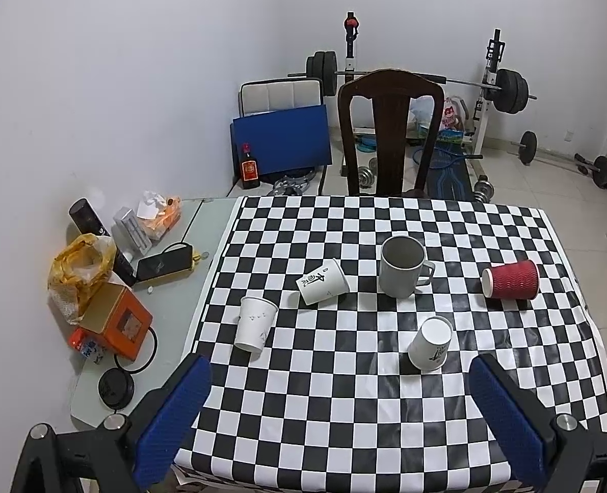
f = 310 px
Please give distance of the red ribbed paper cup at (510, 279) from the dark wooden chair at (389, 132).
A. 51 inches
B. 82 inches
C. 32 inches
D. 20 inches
C
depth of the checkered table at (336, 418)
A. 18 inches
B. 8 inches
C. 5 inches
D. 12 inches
A
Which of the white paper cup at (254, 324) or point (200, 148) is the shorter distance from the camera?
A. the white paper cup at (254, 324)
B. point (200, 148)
A
